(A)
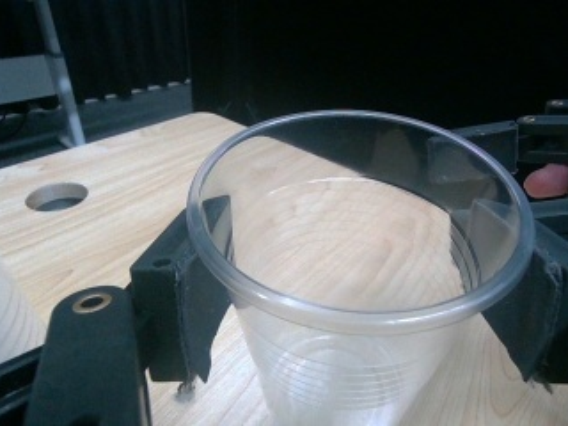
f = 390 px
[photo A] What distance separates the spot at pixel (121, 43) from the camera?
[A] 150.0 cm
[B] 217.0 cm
[B]

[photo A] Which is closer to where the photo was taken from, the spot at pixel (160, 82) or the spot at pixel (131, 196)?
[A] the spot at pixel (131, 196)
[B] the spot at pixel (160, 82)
[A]

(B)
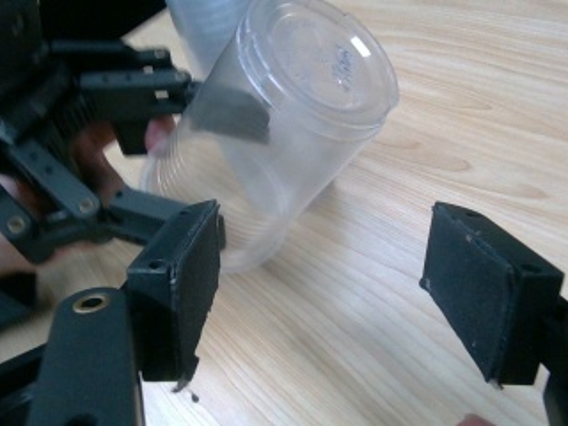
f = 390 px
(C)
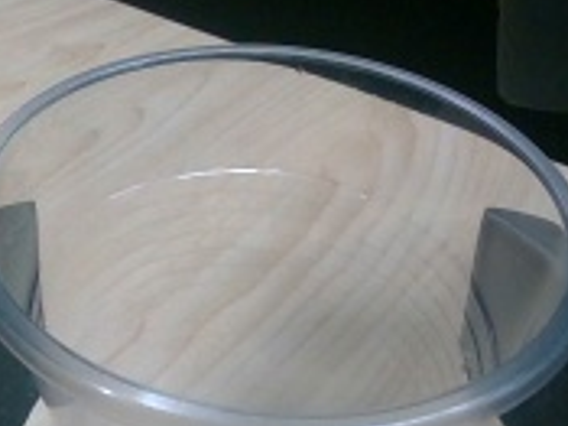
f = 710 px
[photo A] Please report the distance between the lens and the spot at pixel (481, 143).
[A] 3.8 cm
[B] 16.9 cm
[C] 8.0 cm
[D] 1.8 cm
[B]

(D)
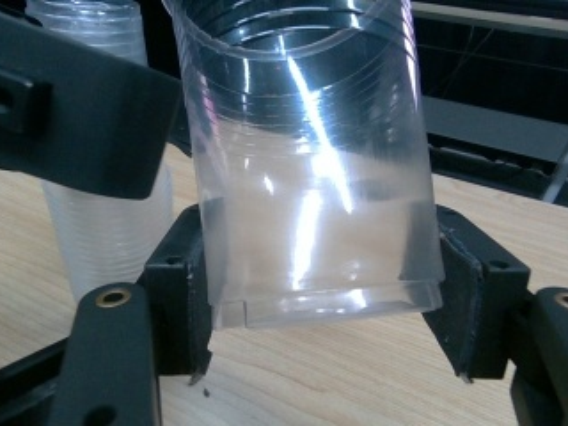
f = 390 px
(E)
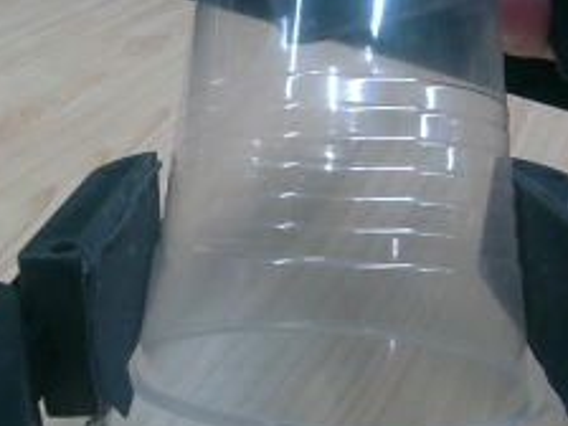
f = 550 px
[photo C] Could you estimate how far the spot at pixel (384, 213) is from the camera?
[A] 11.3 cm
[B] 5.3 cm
[A]

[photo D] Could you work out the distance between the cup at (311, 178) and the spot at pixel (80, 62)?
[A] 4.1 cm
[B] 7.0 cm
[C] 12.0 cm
[A]

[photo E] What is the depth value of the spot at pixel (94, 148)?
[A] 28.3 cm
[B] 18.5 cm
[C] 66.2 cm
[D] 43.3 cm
[A]

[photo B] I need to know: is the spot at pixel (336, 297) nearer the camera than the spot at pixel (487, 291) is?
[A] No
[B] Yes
[A]

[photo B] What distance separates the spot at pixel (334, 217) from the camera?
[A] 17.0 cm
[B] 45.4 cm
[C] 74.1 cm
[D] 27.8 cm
[D]

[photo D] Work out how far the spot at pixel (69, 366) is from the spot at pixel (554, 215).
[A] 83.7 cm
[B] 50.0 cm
[B]

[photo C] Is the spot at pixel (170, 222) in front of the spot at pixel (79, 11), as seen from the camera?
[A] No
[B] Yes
[B]

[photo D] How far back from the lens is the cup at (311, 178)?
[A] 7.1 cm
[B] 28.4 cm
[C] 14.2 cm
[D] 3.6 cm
[A]

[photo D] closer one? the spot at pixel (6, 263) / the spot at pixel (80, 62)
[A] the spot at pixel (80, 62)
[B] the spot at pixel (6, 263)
[A]

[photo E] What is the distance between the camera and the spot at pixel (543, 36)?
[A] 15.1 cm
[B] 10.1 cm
[A]

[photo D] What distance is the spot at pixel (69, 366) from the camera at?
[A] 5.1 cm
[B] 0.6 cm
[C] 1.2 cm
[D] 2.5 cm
[A]

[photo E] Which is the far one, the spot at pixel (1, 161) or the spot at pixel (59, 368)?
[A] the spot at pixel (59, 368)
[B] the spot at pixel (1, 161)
[B]

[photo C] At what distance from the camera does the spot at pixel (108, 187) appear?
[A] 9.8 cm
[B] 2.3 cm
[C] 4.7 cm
[A]

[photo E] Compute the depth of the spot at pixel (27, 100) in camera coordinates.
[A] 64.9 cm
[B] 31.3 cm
[B]

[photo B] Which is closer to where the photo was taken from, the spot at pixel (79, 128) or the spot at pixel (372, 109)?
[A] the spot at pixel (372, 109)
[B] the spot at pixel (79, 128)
[A]

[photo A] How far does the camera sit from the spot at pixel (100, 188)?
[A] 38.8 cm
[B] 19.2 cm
[A]

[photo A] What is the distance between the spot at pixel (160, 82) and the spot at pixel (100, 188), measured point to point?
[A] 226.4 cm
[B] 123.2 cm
[A]

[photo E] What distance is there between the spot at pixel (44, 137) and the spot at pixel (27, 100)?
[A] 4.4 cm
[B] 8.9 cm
[A]

